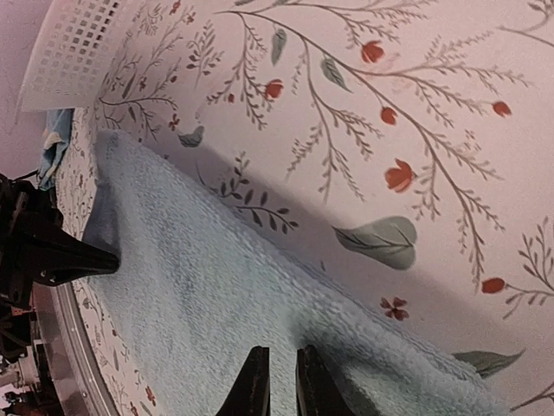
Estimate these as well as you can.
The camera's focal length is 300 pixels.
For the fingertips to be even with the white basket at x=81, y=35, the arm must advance 23.1 cm.
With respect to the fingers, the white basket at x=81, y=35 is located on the left.
